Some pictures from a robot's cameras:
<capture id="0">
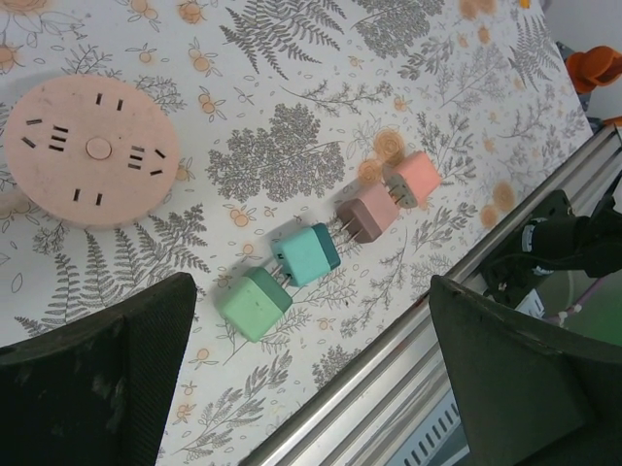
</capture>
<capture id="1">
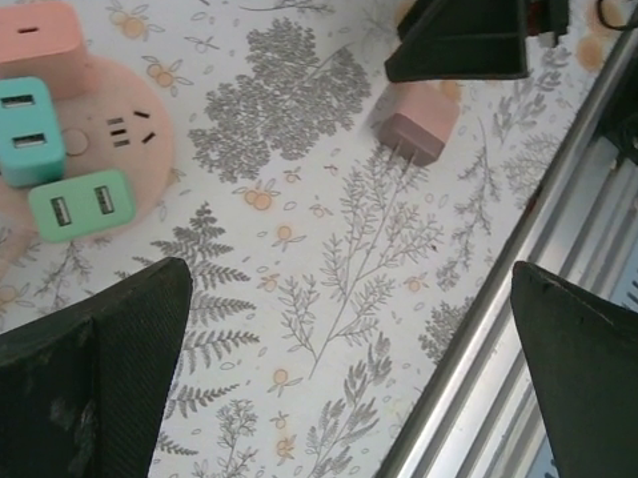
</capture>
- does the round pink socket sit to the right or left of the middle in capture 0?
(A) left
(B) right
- A
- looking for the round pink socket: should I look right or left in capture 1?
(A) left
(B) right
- A
